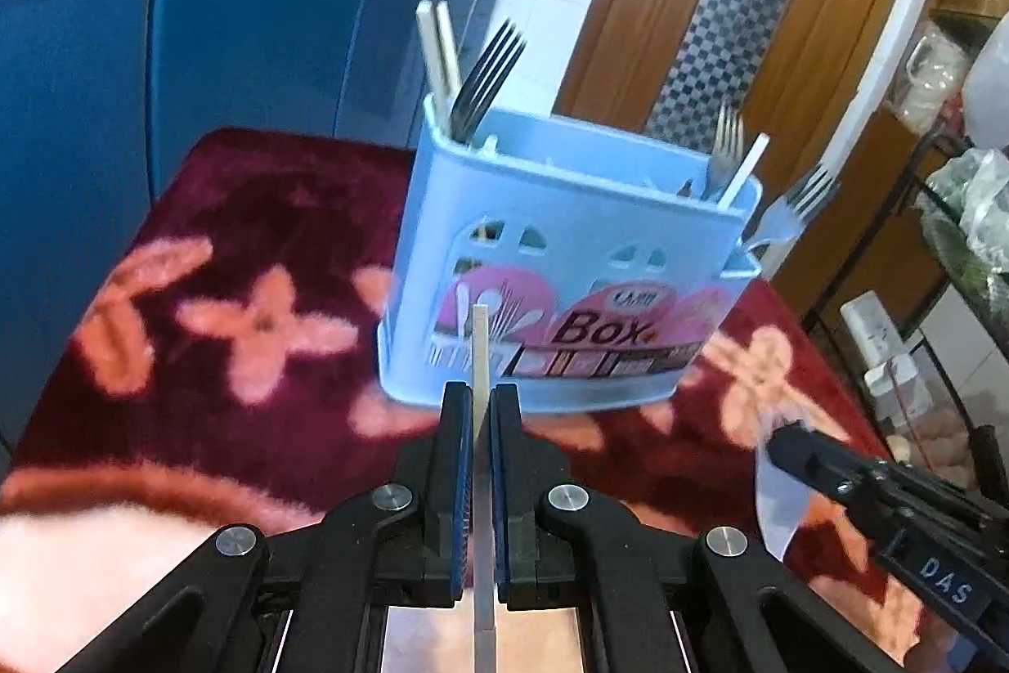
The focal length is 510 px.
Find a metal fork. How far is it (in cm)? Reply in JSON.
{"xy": [783, 221], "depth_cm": 25.3}
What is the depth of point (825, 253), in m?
1.157
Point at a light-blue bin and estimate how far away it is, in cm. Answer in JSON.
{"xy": [602, 276], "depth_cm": 21.5}
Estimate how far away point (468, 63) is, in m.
1.506
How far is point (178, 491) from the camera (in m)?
0.165
